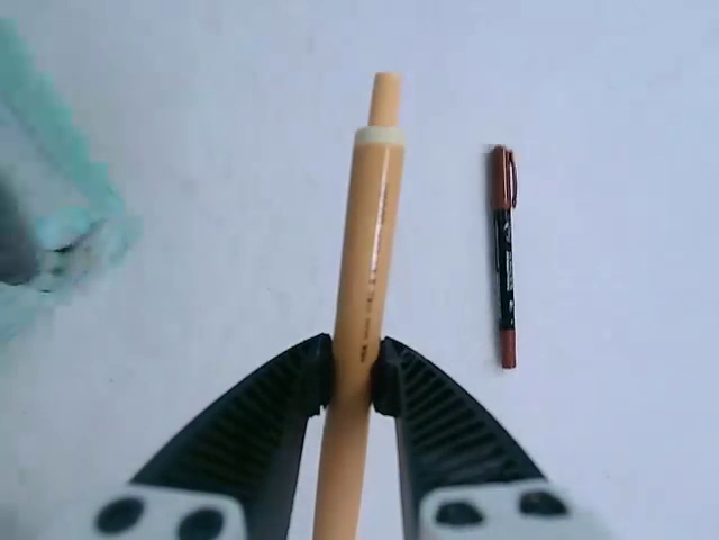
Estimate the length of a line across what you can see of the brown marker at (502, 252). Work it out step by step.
True size ≈ 14.8 cm
Opposite edges: (502, 145), (502, 367)
Apparent size = 367 − 145 = 222 px
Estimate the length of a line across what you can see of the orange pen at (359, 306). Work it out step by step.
True size ≈ 1.2 cm
Opposite edges: (337, 304), (384, 309)
Apparent size = √((384 − 337)² + (309 − 304)²) = 47 px
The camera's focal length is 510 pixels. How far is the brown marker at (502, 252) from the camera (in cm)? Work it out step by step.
Distance from the camera = focal length × true size ÷ apparent size = 510 × 14.8 ÷ 222 = 34.0 cm
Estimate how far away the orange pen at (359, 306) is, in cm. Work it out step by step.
Distance from the camera = focal length × true size ÷ apparent size = 510 × 1.2 ÷ 47 = 13.0 cm
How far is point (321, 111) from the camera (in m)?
0.32
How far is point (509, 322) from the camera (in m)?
0.34
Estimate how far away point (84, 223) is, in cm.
28.6
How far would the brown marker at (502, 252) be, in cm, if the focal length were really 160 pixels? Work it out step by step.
Distance from the camera = focal length × true size ÷ apparent size = 160 × 14.8 ÷ 222 = 10.7 cm
